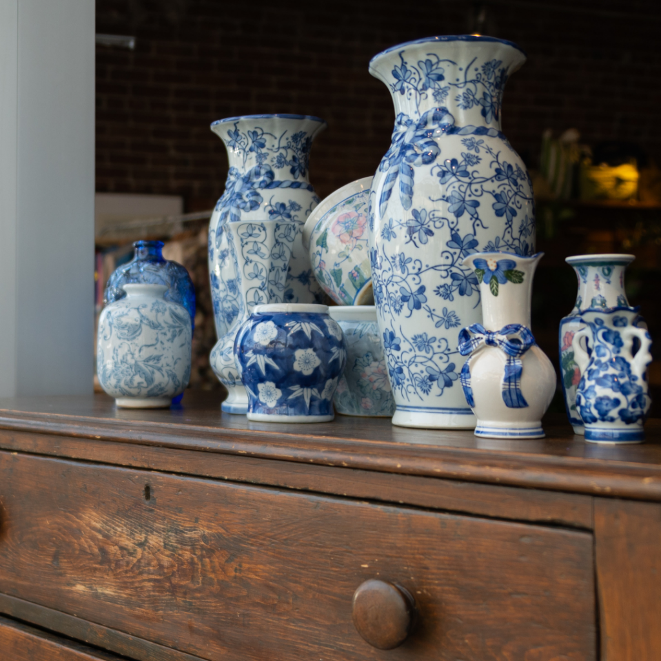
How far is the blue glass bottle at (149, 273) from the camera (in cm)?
132.9
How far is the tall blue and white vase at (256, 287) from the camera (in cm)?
107.5
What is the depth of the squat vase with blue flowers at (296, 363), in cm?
91.1
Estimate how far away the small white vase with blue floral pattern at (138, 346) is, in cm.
114.1
